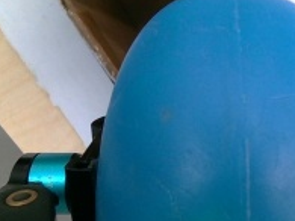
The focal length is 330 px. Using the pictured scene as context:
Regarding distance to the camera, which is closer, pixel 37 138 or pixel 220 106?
pixel 220 106

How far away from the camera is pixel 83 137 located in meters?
0.381

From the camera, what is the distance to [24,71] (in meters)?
0.370

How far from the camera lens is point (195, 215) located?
6.2 cm

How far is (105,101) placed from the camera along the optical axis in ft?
1.210

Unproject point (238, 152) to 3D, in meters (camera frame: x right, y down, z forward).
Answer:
(0.018, 0.008, 0.064)

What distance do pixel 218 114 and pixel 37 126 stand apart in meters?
0.348

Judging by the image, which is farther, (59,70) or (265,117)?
(59,70)

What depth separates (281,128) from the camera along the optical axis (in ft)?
0.211

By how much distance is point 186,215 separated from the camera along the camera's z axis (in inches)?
2.47

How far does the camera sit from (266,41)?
7.2cm

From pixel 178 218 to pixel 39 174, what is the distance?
0.043m

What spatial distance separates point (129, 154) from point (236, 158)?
0.075ft

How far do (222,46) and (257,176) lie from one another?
2.9 centimetres

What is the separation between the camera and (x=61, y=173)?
0.089 m

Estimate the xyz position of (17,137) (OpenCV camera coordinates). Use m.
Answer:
(-0.146, 0.031, 0.392)
